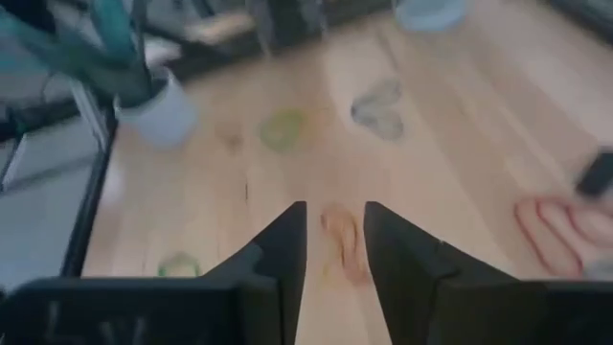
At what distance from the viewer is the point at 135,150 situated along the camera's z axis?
50.0cm

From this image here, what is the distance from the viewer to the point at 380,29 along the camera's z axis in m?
0.516

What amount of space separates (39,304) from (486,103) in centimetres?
43.3

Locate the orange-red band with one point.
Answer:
(342, 239)

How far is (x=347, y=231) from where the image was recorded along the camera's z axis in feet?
1.069

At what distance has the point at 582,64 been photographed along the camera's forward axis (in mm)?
371

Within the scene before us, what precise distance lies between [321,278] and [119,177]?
0.358 m

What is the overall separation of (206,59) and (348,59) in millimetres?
260

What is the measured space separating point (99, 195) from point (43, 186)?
0.129m

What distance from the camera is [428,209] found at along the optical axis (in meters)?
0.317

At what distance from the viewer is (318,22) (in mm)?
532

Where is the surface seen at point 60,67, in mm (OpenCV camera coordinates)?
(-269, -113, 337)

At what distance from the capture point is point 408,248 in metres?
0.073

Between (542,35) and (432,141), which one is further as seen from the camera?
(542,35)

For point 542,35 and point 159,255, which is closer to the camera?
point 159,255

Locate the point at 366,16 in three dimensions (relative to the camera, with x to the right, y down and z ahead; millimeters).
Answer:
(108, -272, 544)

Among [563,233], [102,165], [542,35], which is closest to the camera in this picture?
[563,233]

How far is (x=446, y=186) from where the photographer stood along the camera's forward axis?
1.070 ft
